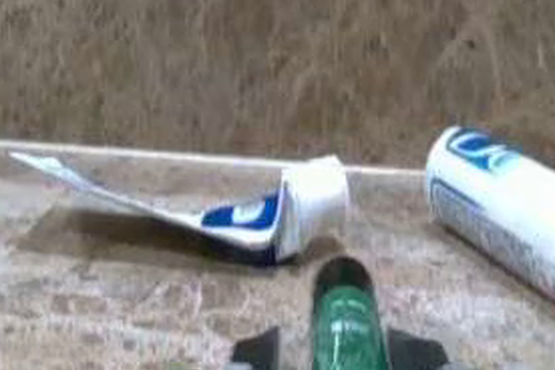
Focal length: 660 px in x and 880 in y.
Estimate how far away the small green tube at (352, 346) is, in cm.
21.1
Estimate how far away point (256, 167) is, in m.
0.386
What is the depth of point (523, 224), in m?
0.275
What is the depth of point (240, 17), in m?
0.377
